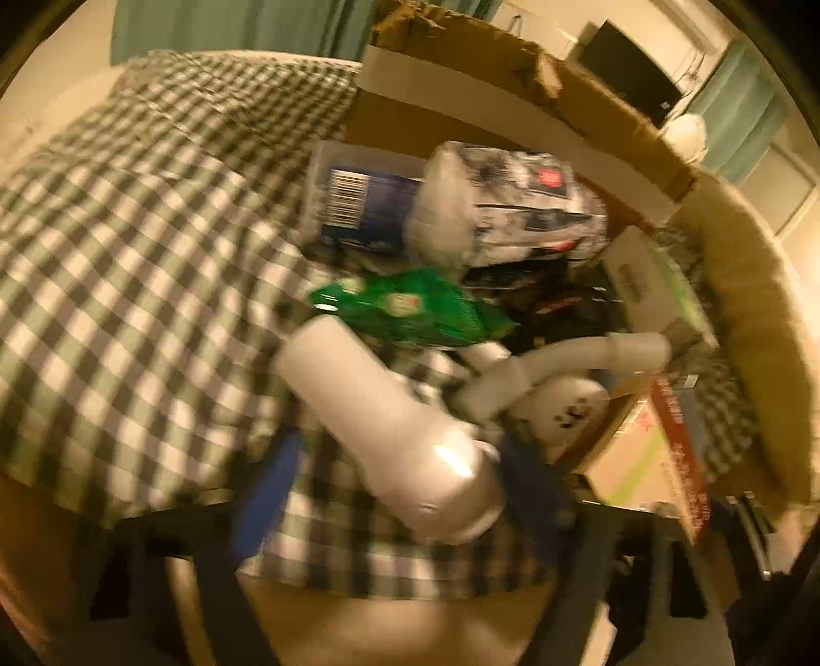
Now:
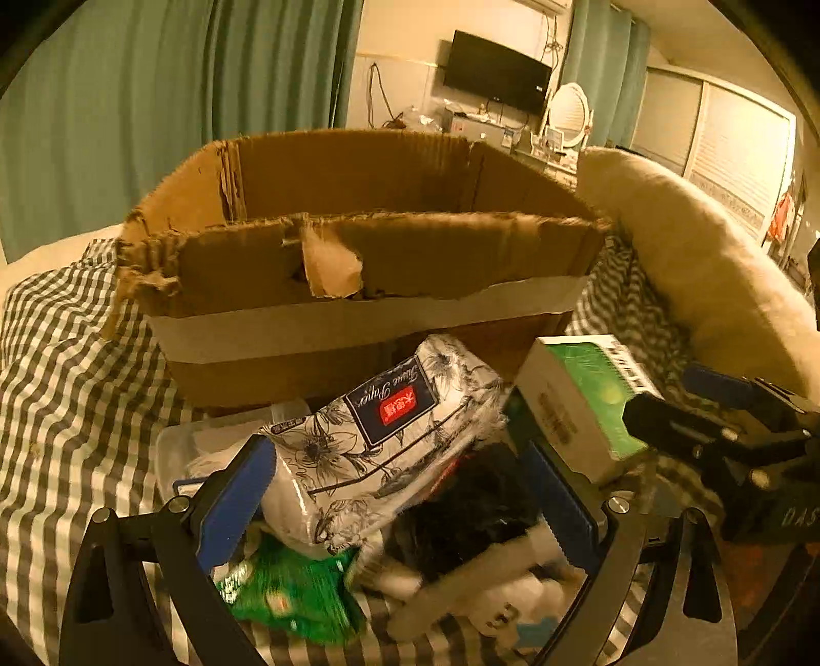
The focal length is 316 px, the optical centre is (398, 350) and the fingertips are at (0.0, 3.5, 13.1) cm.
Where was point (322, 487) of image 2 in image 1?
[481, 204]
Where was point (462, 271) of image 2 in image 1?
[606, 132]
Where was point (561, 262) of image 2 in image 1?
[662, 179]
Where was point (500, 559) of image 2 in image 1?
[589, 350]
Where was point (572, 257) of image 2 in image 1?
[669, 182]
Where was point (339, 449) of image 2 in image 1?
[508, 176]
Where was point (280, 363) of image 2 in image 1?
[453, 128]
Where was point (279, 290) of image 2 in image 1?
[499, 75]
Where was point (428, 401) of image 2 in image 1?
[566, 193]
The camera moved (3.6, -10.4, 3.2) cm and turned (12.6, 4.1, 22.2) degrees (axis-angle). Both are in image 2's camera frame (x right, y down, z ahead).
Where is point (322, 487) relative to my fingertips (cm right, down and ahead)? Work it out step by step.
Match in image 1: (481, 204)
Lens distortion: too large to triangulate
Depth by eye ≈ 11.1 cm
Right of the camera ≈ -2.9 cm
Down from the camera ≈ 5.3 cm
From the fingertips = (right, down, depth) - fingertips = (-2.9, 5.3, 11.1) - (0.0, 3.5, 13.1) = (-2.9, 1.8, -2.0) cm
Between the fingers? maybe
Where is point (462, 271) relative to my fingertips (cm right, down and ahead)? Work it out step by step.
Match in image 1: (606, 132)
Lens distortion: too large to triangulate
Depth by eye ≈ 13.0 cm
Right of the camera ≈ 2.7 cm
Down from the camera ≈ -3.4 cm
From the fingertips = (right, down, depth) - fingertips = (2.7, -3.4, 13.0) - (0.0, 3.5, 13.1) = (2.7, -6.9, -0.1) cm
Between the fingers? no
